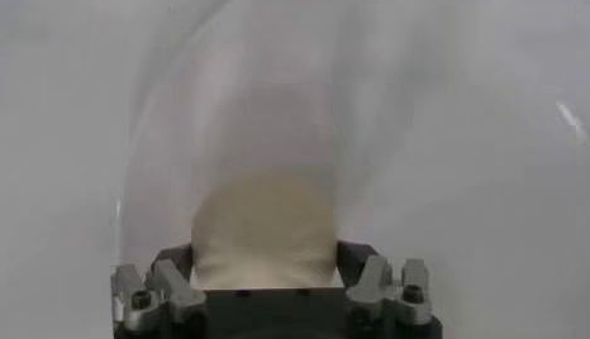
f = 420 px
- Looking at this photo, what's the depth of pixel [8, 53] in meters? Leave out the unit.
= 0.242
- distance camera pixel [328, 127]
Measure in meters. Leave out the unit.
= 0.251
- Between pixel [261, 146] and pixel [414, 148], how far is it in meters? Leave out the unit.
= 0.091
